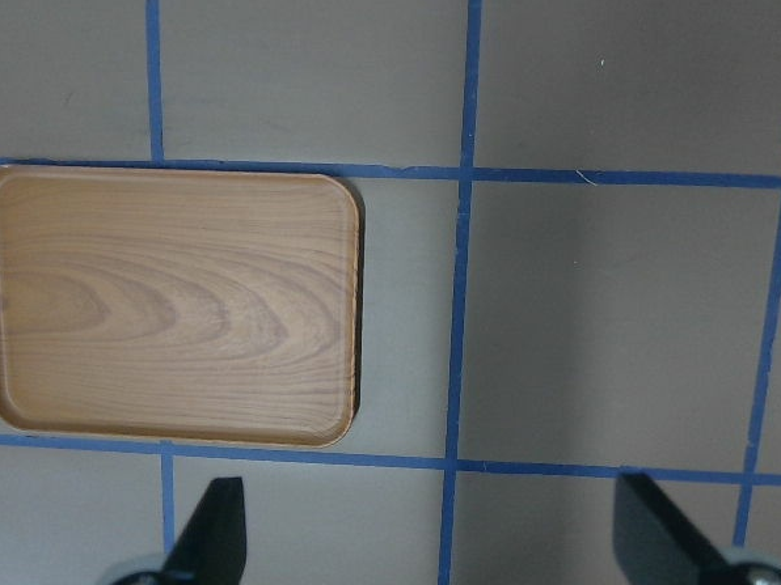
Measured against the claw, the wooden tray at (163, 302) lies left.
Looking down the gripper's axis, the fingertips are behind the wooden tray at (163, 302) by 33.6 cm.
